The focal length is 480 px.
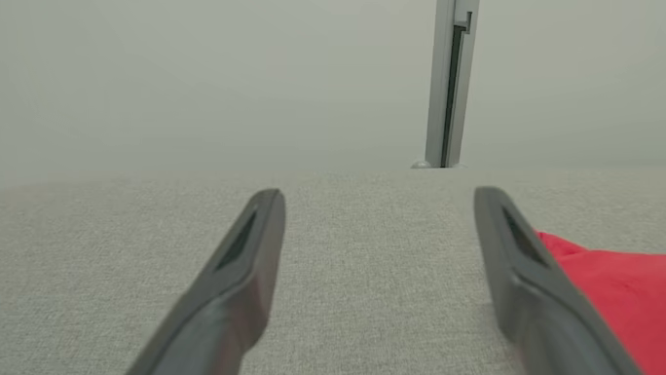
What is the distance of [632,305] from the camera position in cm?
24.5

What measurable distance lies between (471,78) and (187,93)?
46.2cm

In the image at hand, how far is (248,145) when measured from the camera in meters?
0.831

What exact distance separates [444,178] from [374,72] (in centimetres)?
34.8

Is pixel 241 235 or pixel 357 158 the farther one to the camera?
pixel 357 158

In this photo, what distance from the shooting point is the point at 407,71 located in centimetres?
76.9

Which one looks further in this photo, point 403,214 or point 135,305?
point 403,214

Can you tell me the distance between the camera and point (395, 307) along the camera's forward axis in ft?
0.994

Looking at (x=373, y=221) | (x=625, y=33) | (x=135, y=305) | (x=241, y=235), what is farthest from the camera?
(x=625, y=33)

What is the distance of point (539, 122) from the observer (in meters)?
0.787

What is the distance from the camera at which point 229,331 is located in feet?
0.244

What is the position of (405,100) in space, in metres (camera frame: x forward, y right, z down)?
(0.792, 0.123, -0.145)

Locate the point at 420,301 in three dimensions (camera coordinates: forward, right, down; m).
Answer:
(0.307, 0.057, 0.074)

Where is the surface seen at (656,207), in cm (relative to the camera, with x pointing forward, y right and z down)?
(41.3, 30.4, 2.0)

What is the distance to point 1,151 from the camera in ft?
2.758

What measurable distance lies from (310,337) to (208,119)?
1.952 feet

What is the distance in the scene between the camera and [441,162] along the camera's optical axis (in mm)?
839

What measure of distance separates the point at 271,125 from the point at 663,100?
26.80 inches

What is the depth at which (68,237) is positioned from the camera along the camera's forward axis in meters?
0.404

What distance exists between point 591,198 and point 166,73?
647 millimetres

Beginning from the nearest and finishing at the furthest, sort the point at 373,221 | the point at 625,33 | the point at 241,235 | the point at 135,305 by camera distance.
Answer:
the point at 241,235 → the point at 135,305 → the point at 373,221 → the point at 625,33

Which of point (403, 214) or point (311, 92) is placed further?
point (311, 92)

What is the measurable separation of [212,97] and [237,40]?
10.3 centimetres
